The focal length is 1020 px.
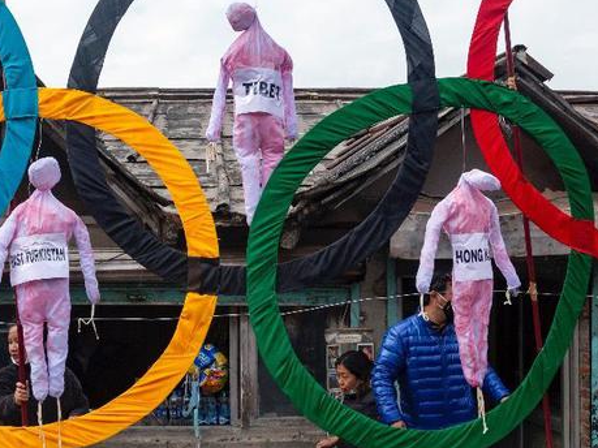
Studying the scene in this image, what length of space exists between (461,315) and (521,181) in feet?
2.58

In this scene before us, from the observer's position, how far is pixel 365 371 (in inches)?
259

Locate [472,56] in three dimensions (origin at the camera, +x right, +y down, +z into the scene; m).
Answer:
(0.93, -0.90, 5.56)

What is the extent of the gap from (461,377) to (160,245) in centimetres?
209

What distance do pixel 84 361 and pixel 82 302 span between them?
510 mm

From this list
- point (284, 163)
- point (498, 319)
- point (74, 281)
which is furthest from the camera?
point (498, 319)

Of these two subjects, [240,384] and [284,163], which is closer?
[284,163]

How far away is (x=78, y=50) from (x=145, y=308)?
3.03 meters

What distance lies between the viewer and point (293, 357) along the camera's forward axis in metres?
5.40

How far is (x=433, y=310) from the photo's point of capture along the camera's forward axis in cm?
623

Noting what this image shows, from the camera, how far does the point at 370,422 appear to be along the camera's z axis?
540 centimetres

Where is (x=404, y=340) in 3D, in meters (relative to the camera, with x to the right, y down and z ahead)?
(0.64, 0.71, 6.21)

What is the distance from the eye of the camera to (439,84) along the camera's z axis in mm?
5411

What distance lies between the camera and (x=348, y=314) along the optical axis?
26.0 feet

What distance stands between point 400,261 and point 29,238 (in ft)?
11.3

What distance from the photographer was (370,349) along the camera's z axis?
24.1 feet

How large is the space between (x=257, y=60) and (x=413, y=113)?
0.87 m

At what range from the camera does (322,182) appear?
7218mm

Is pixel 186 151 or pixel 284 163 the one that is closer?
pixel 284 163

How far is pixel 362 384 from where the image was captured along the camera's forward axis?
6.58 meters

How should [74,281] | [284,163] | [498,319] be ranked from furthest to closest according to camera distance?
[498,319] → [74,281] → [284,163]

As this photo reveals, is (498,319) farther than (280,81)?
Yes

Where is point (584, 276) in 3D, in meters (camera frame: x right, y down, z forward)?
(1.58, 0.29, 5.73)
